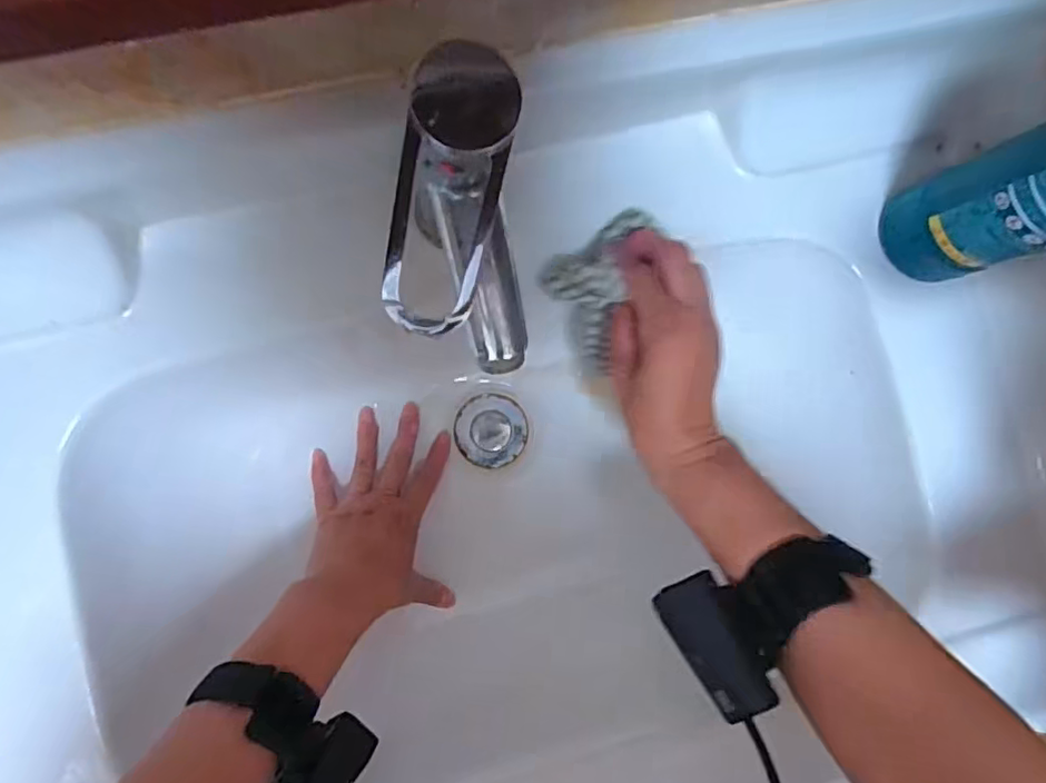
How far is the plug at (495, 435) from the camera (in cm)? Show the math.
Opposite edges: (490, 391), (490, 469)
True size ≈ 6.6 cm
Apparent size = 469 - 391 = 78 px
Focal length ≈ 640 px
Distance from the camera = focal length · true size / apparent size = 640 · 6.6 / 78 = 54.2 cm
